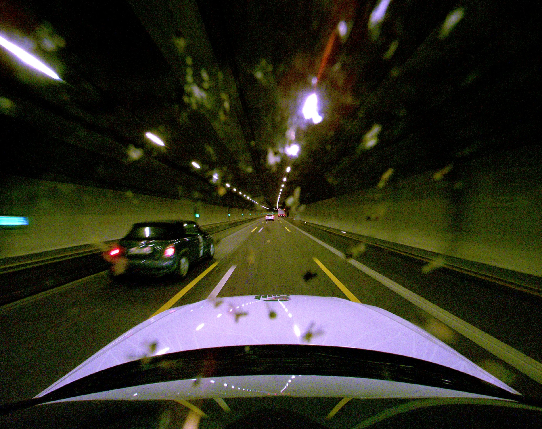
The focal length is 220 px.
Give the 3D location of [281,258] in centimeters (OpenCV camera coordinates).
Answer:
(34, 146, 724)

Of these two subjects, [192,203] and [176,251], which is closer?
[176,251]

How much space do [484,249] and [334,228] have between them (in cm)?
1378

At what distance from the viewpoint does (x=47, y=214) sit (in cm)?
930

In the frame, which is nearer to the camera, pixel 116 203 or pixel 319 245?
pixel 319 245

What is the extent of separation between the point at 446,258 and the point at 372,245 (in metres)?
3.35

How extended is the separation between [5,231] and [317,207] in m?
27.0

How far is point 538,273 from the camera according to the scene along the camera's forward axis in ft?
15.5

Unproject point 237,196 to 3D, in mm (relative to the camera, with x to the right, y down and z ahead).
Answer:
(-6328, -3351, 40440)

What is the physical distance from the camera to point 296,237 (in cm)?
1352

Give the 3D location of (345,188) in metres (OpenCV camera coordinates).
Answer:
(5.85, -2.01, 17.08)

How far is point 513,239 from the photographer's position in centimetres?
544

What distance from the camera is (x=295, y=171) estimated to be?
19173 mm

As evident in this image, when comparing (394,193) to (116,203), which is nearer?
(394,193)

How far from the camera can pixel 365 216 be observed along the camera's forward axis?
14227 mm

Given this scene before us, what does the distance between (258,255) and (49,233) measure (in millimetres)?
9259

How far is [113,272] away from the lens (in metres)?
3.63

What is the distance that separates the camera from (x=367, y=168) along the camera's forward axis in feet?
40.7

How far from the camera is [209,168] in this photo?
16.7m

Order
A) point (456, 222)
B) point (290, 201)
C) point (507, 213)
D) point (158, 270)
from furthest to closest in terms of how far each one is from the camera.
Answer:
point (290, 201) > point (456, 222) > point (507, 213) > point (158, 270)

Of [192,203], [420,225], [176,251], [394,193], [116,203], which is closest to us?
[176,251]

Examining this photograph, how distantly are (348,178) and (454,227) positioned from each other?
29.0 ft

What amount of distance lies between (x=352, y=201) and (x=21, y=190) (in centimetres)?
1774
